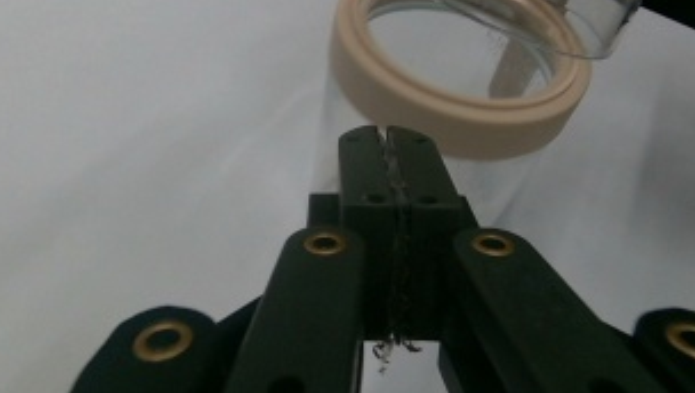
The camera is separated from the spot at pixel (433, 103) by 13 cm.
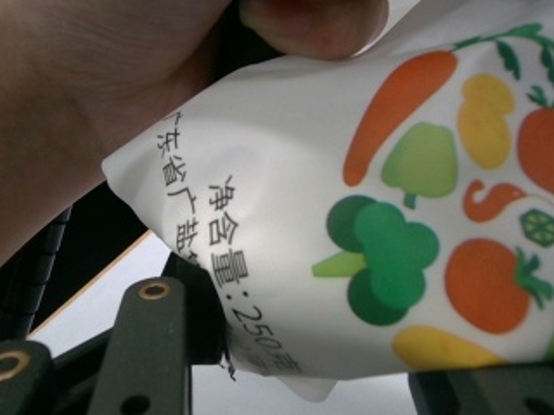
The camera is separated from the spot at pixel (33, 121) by 10 cm.
